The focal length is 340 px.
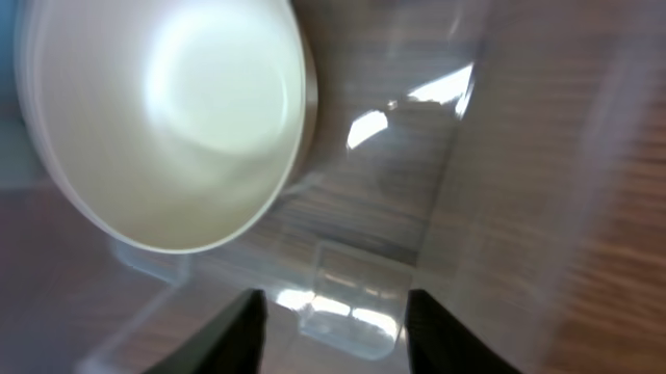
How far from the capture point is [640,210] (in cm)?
18.9

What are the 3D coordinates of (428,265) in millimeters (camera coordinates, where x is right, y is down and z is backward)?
(66, 54, -226)

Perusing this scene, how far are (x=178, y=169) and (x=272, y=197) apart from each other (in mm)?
102

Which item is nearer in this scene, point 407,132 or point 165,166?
point 407,132

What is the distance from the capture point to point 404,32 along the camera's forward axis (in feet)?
0.664

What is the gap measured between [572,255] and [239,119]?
0.755ft

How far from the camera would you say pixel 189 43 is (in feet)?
0.772

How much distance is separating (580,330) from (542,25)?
0.185 metres

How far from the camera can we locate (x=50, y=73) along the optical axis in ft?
0.617

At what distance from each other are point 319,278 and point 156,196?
0.410 ft

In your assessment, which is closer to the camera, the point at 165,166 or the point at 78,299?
the point at 165,166

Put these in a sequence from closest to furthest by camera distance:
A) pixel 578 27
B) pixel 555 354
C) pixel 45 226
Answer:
1. pixel 578 27
2. pixel 555 354
3. pixel 45 226

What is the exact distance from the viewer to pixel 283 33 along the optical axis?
0.212 m

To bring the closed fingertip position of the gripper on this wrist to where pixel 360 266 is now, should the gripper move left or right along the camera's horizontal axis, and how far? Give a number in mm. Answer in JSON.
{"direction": "right", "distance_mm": 22}

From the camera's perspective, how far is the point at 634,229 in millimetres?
191

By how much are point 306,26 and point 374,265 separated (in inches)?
6.53

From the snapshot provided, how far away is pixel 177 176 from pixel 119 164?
0.035 meters

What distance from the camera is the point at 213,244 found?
17.9 centimetres

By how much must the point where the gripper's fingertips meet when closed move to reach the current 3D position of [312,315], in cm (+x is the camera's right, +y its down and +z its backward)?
(-1.3, 6.4, -16.0)

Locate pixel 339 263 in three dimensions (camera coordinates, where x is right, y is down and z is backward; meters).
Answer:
(0.007, 0.056, -0.241)

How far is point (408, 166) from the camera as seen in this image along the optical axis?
0.217 metres

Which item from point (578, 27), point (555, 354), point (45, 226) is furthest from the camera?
point (45, 226)

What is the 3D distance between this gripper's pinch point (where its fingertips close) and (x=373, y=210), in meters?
0.138

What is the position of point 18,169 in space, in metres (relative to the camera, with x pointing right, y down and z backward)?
(-0.286, -0.014, -0.307)

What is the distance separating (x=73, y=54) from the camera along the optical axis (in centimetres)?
19.3

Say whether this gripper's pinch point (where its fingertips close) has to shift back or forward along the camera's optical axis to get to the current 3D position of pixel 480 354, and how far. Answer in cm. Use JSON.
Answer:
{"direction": "back", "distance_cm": 3.5}

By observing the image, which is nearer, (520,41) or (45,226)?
(520,41)
